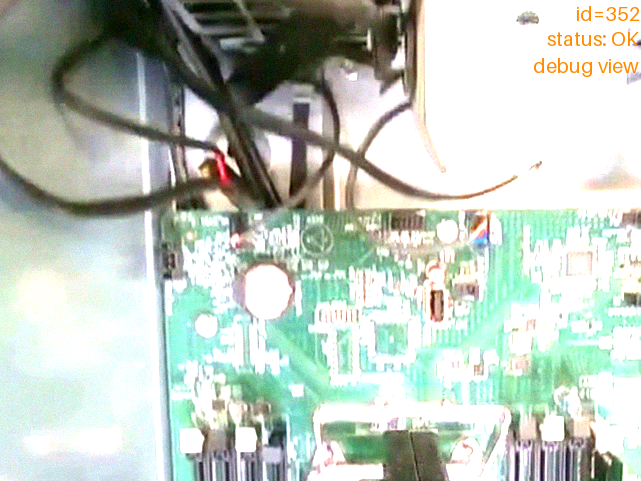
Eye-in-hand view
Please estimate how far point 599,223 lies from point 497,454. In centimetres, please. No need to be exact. 10 centimeters
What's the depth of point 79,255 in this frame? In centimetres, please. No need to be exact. 16 centimeters
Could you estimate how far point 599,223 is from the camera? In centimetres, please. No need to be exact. 22 centimeters
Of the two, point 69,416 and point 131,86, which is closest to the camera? point 69,416
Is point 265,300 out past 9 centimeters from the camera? yep
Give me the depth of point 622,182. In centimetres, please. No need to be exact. 23 centimeters
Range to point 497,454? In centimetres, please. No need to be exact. 22 centimeters
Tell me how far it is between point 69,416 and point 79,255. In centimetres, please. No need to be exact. 4 centimeters
